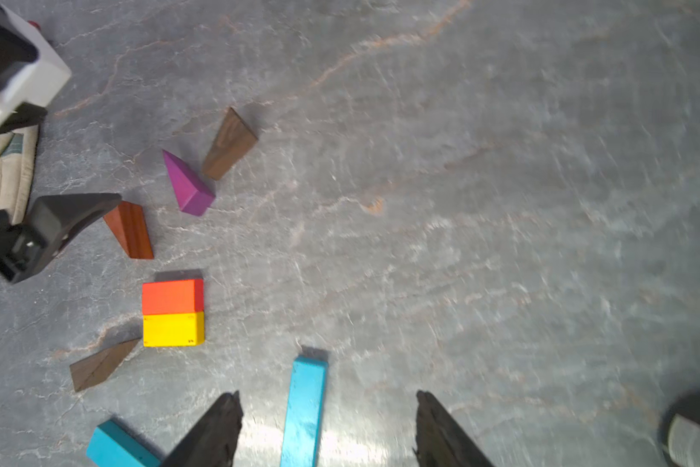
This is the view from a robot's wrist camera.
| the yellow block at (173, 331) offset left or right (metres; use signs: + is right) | -0.145 |
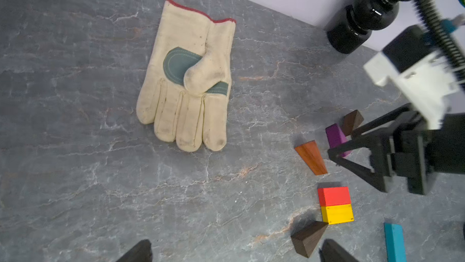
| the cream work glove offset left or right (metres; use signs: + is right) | -0.069 |
